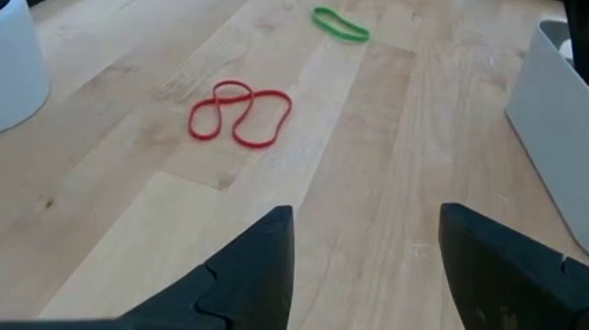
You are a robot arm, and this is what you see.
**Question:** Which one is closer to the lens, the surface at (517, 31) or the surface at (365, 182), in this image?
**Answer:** The surface at (365, 182).

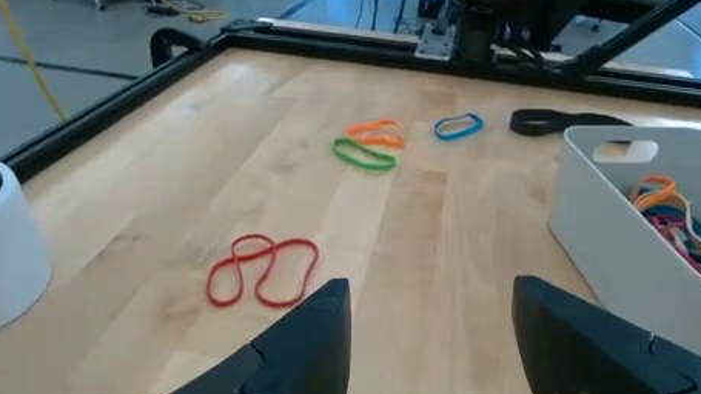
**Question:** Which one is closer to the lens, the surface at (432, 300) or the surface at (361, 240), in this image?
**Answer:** The surface at (432, 300).

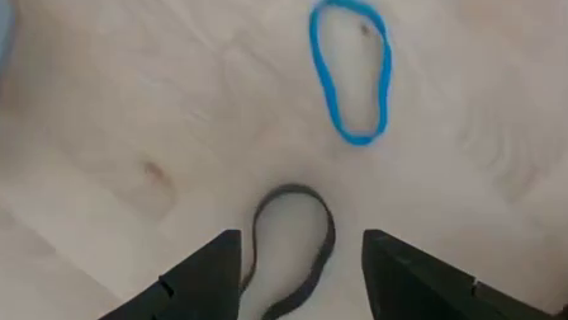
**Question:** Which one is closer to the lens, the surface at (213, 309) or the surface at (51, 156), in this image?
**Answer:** The surface at (213, 309).

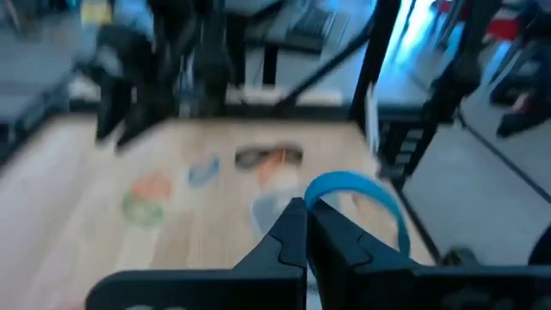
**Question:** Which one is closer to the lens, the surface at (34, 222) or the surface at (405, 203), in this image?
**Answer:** The surface at (34, 222).

